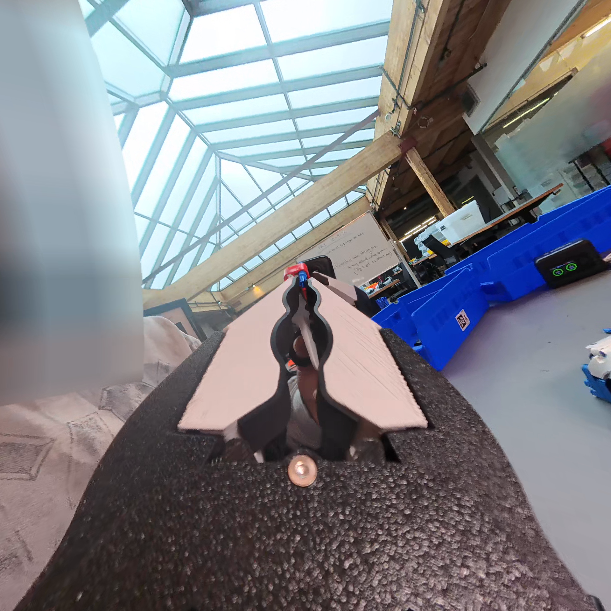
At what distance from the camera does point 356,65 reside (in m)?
4.531

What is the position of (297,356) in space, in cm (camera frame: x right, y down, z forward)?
(-0.8, 4.9, 24.9)

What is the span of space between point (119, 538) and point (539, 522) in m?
0.225

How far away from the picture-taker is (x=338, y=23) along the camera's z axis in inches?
149.89

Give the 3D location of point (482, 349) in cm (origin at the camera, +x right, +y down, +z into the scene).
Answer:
(27.4, 6.8, 39.7)

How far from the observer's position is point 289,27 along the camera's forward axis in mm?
3732

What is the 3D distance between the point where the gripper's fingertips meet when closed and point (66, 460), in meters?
0.206

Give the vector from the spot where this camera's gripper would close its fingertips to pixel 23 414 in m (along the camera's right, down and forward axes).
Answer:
(-0.189, 0.087, 0.019)

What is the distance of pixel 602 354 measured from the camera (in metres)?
0.187

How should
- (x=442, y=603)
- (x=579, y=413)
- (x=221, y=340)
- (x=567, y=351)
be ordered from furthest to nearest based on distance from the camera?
(x=567, y=351)
(x=579, y=413)
(x=221, y=340)
(x=442, y=603)

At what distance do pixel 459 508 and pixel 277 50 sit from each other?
564.6 cm

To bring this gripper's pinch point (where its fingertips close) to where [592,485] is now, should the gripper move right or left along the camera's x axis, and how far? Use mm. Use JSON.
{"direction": "right", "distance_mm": 176}

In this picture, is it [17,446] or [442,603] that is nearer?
[442,603]

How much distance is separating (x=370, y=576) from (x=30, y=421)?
238 millimetres

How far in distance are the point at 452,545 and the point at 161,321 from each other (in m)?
0.391

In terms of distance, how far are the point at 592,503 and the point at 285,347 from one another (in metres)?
0.205

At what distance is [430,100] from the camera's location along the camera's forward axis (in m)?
4.698

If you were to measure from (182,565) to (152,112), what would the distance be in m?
5.869

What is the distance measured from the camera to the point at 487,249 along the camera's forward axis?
0.695 metres

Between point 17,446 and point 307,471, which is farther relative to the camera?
point 17,446

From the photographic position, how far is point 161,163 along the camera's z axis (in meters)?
4.991

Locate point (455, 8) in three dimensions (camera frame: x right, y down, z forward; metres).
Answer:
(1.916, -3.782, 3.267)

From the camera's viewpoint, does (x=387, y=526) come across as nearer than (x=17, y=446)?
Yes

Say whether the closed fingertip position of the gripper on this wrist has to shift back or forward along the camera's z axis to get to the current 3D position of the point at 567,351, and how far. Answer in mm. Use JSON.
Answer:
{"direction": "forward", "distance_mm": 132}

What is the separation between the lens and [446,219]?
13.692 ft

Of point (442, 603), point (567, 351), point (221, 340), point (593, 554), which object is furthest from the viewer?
point (567, 351)

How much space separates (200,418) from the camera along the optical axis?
0.065 meters
